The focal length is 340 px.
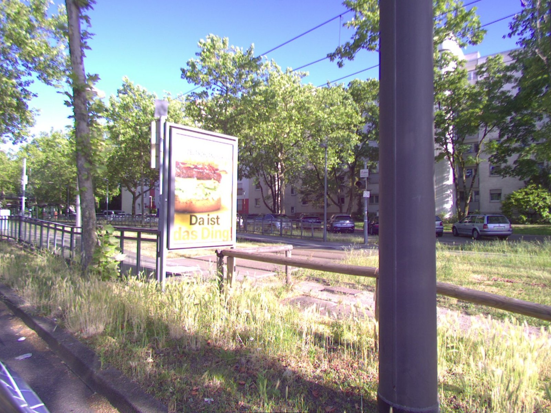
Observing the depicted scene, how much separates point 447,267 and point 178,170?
6153mm

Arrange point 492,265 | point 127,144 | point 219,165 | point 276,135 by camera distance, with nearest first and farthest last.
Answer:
point 219,165
point 492,265
point 276,135
point 127,144

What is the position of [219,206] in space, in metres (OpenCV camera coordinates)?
(-0.99, 0.00, 6.02)

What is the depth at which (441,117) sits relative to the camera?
1976mm

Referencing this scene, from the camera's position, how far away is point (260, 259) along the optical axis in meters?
10.5

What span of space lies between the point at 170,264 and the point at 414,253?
24.9 ft

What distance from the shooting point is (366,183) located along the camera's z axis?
4655 centimetres

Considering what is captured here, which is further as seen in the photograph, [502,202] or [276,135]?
[502,202]

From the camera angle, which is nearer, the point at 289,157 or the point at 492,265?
the point at 492,265

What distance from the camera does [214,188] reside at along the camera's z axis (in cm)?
594

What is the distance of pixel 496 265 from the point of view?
8.92 metres

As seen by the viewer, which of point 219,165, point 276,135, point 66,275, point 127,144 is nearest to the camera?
point 219,165

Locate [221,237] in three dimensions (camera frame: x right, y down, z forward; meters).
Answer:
(-0.95, 0.53, 6.06)

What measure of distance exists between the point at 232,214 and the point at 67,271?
4.32 metres

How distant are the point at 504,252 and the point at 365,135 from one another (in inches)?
1148

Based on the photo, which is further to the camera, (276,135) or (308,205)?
(308,205)

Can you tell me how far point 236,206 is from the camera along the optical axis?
6.26 metres

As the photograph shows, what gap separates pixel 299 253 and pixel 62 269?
713 cm

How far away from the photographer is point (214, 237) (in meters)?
5.93

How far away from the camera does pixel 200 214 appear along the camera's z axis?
5746 mm

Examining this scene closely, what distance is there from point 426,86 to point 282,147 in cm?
3016

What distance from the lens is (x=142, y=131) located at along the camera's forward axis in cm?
2886

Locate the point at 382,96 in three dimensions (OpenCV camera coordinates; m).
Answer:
(0.65, -0.64, 2.06)
